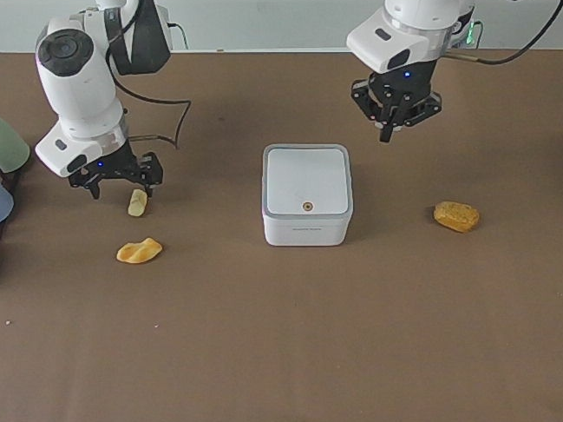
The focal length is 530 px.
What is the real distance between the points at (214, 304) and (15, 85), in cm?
68.5
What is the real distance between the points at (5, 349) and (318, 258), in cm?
52.5
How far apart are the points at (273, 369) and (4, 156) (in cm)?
61.9
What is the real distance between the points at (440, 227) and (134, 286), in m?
0.554
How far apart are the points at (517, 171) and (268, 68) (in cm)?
57.3
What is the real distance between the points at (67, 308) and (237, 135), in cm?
44.9
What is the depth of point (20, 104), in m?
1.139
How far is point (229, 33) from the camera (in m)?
2.016
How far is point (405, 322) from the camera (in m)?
0.878
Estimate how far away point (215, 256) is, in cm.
94.2
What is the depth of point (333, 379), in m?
0.824
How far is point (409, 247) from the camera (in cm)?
96.2
